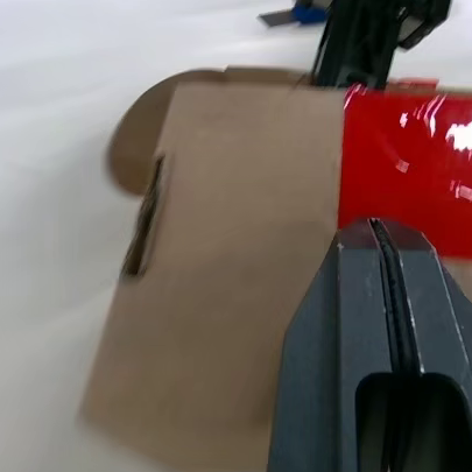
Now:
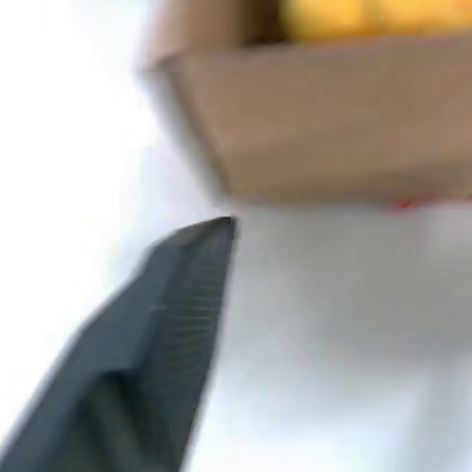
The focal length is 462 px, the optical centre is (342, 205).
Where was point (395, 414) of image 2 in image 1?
out of view
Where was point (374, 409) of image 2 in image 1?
out of view
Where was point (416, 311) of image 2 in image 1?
out of view
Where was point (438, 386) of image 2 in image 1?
out of view
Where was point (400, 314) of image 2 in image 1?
out of view
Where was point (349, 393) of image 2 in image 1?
out of view
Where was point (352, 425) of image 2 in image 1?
out of view
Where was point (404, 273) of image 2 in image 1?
out of view
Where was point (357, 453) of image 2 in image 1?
out of view
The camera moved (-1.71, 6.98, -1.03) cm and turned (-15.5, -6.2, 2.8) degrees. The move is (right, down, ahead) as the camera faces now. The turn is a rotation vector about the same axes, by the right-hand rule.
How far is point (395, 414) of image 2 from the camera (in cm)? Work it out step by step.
In image 1: out of view, so can't triangulate
Depth by eye ≈ 11.8 cm
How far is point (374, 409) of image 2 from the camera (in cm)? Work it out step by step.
In image 1: out of view, so can't triangulate
Depth by eye ≈ 11.9 cm
